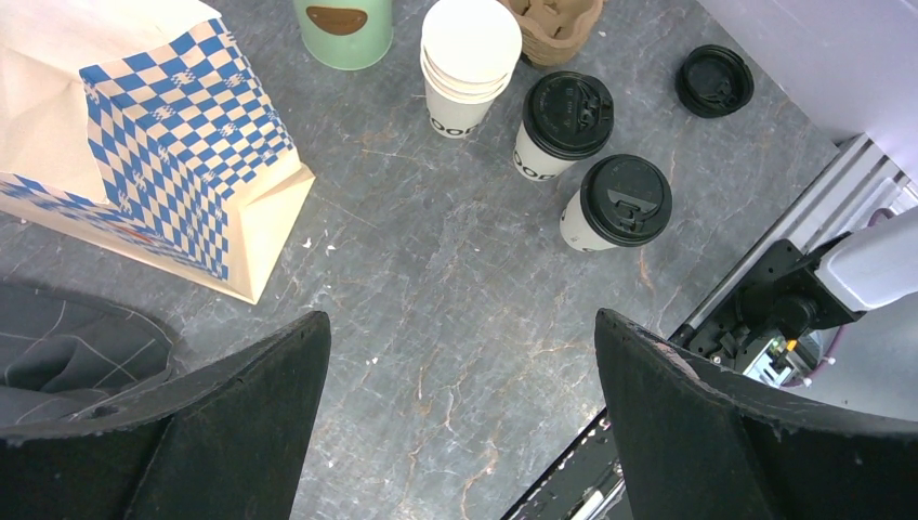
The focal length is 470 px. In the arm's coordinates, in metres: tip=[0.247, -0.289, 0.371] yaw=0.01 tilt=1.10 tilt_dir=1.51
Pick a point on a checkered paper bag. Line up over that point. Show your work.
Checkered paper bag: pixel (151, 165)
Where the gripper would land: (419, 348)
Offset right in the image ≈ -0.172 m
Offset up in the image ≈ 0.105 m
Image right, in the arm's axes = (cos(yaw), sin(yaw)) = (cos(0.01), sin(0.01)) = (1.000, 0.010)
Image up, in the arm's axes = (-sin(yaw), cos(yaw)) = (-0.010, 1.000)
Move = offset right · image right + offset up · image up = -0.172 · (1.000, 0.010) + 0.105 · (-0.010, 1.000) = (-0.173, 0.103) m
Goal = tip + move = (0.247, -0.289) + (-0.173, 0.103) = (0.074, -0.186) m
Distance to move = √((-0.173)² + 0.103²) = 0.201 m
Lined up before moving (within 0.02 m)? 0.201 ≥ 0.02, so no
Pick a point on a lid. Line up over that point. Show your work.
Lid: pixel (568, 108)
Where the gripper would land: (419, 348)
Offset right in the image ≈ 0.133 m
Offset up in the image ≈ 0.218 m
Image right, in the arm's axes = (cos(yaw), sin(yaw)) = (cos(0.01), sin(0.01)) = (1.000, 0.010)
Image up, in the arm's axes = (-sin(yaw), cos(yaw)) = (-0.010, 1.000)
Move = offset right · image right + offset up · image up = 0.133 · (1.000, 0.010) + 0.218 · (-0.010, 1.000) = (0.131, 0.219) m
Goal = tip + move = (0.247, -0.289) + (0.131, 0.219) = (0.378, -0.070) m
Distance to move = √(0.131² + 0.219²) = 0.255 m
Lined up before moving (within 0.02 m)? 0.255 ≥ 0.02, so no
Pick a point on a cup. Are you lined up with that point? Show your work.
Cup: pixel (616, 213)
Where the gripper would land: (419, 348)
Offset right in the image ≈ 0.173 m
Offset up in the image ≈ 0.116 m
Image right, in the arm's axes = (cos(yaw), sin(yaw)) = (cos(0.01), sin(0.01)) = (1.000, 0.010)
Image up, in the arm's axes = (-sin(yaw), cos(yaw)) = (-0.010, 1.000)
Move = offset right · image right + offset up · image up = 0.173 · (1.000, 0.010) + 0.116 · (-0.010, 1.000) = (0.172, 0.118) m
Goal = tip + move = (0.247, -0.289) + (0.172, 0.118) = (0.419, -0.171) m
Distance to move = √(0.172² + 0.118²) = 0.209 m
Lined up (within 0.02 m)? 0.209 ≥ 0.02, so no
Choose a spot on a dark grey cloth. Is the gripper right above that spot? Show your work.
Dark grey cloth: pixel (84, 351)
Where the gripper would land: (419, 348)
Offset right in the image ≈ -0.302 m
Offset up in the image ≈ -0.003 m
Image right, in the arm's axes = (cos(yaw), sin(yaw)) = (cos(0.01), sin(0.01)) = (1.000, 0.010)
Image up, in the arm's axes = (-sin(yaw), cos(yaw)) = (-0.010, 1.000)
Move = offset right · image right + offset up · image up = -0.302 · (1.000, 0.010) + (-0.003) · (-0.010, 1.000) = (-0.302, -0.006) m
Goal = tip + move = (0.247, -0.289) + (-0.302, -0.006) = (-0.055, -0.295) m
Distance to move = √((-0.302)² + (-0.006)²) = 0.302 m
Lined up (within 0.02 m)? 0.302 ≥ 0.02, so no
